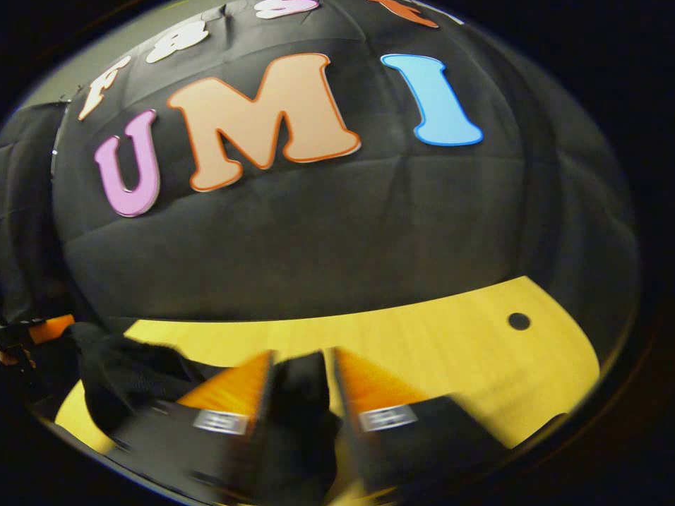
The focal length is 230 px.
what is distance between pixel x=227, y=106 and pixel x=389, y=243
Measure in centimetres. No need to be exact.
46 centimetres
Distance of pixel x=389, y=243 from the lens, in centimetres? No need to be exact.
45 centimetres
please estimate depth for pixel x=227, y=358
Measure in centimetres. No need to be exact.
33 centimetres
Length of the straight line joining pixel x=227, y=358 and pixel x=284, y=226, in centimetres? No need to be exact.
30 centimetres
